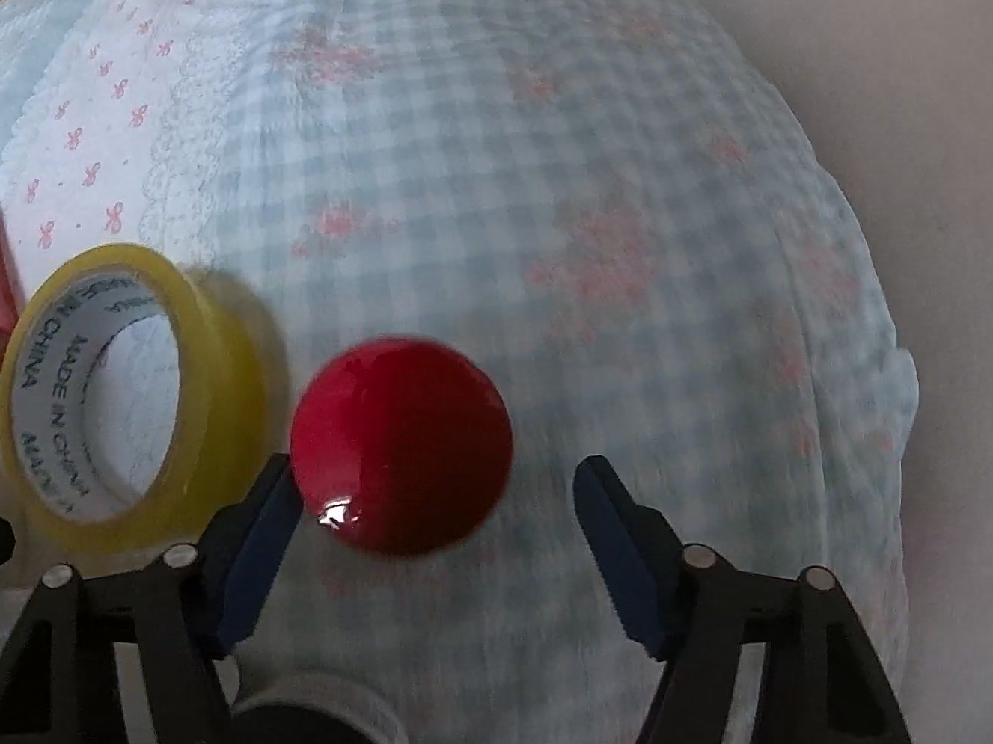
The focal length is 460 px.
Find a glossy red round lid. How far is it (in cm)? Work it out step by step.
Pixel: (399, 436)
Opposite edges: (290, 446), (512, 446)
Apparent size = 512 − 290 = 222 px
Actual size ≈ 5.4 cm
Depth = focal length × actual size ÷ apparent size = 460 × 5.4 ÷ 222 = 11.2 cm
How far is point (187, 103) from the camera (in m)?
0.19
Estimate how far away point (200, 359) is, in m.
0.12
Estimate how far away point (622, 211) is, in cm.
16.9
